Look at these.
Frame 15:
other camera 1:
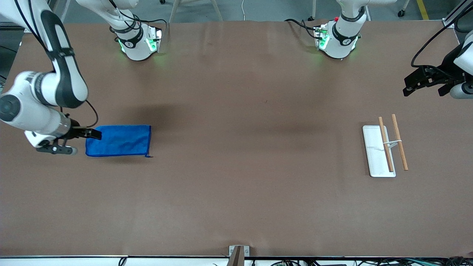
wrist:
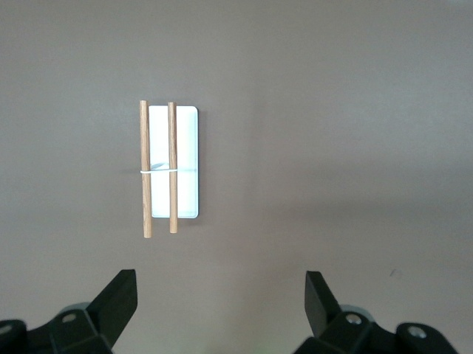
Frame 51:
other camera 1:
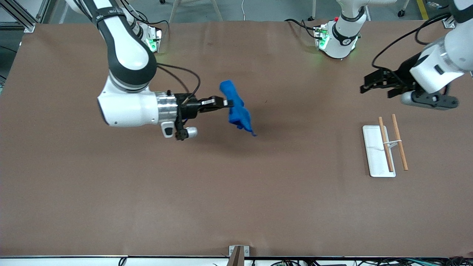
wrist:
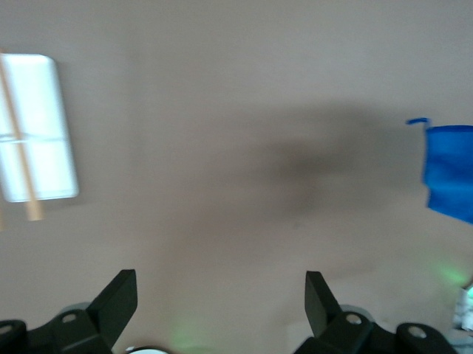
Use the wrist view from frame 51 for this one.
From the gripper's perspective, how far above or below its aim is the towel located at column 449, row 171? The towel located at column 449, row 171 is 5.2 centimetres up.
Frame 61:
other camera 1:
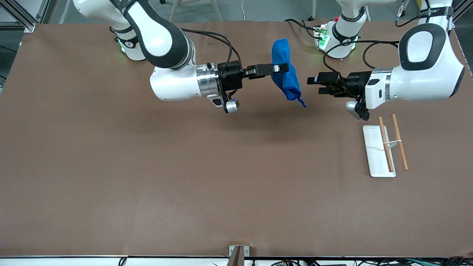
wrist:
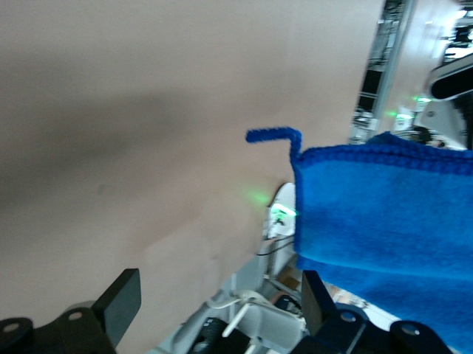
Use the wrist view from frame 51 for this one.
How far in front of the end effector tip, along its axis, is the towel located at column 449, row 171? About 27.8 centimetres along the axis.
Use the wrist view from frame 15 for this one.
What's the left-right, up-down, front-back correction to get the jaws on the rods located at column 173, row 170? Shift 11.2 centimetres to the left, 4.9 centimetres up and 37.3 centimetres forward.
